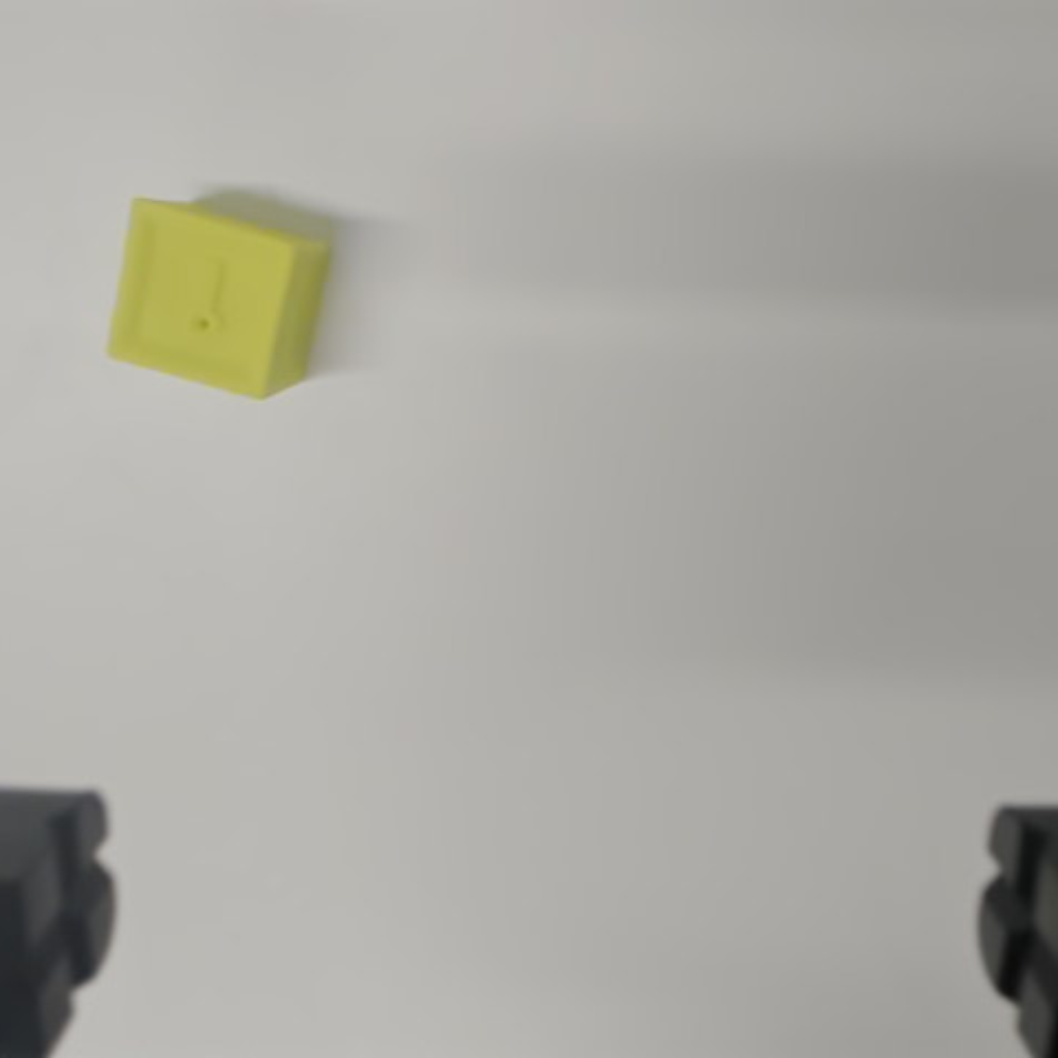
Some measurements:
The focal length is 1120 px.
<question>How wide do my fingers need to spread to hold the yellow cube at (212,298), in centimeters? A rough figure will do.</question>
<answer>7 centimeters</answer>
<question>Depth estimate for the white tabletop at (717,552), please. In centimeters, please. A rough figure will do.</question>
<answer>45 centimeters</answer>
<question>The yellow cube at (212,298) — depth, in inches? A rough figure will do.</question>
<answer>15 inches</answer>
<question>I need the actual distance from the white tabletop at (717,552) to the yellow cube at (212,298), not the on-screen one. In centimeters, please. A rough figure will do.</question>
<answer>21 centimeters</answer>
